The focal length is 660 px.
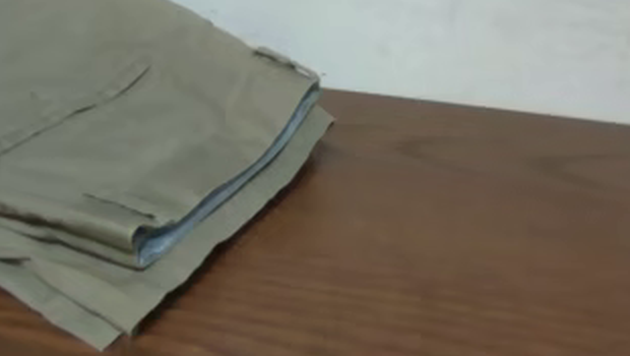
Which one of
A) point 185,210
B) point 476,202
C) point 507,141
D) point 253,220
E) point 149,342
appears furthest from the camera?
point 507,141

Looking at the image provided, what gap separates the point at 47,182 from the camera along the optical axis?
36.6cm

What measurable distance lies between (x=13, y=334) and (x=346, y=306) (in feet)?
0.548

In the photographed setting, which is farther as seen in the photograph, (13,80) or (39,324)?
(13,80)

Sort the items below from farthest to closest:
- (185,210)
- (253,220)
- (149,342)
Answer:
1. (253,220)
2. (185,210)
3. (149,342)

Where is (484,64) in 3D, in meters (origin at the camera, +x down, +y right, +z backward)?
(-0.102, 0.153, -0.587)

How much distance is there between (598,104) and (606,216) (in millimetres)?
171

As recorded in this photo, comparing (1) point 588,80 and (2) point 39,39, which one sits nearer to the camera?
(2) point 39,39

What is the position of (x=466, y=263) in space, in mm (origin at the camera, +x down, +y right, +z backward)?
(53, 94, -403)

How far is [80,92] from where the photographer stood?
45.4 cm

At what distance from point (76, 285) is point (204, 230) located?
74mm

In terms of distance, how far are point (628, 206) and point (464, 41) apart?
0.202 metres

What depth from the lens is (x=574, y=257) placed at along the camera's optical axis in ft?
1.372

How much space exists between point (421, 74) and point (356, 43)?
0.065 metres

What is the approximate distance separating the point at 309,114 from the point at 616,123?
318 mm

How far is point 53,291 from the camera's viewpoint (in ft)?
1.099

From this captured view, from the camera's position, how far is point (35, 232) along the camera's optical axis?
1.119ft

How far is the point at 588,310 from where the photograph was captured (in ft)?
1.222

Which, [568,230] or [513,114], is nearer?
[568,230]

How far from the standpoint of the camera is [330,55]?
59.9 centimetres

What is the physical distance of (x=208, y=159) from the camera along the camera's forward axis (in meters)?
0.413

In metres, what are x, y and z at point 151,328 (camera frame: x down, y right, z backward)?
(0.076, -0.082, -0.336)

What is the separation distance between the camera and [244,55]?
0.478 metres
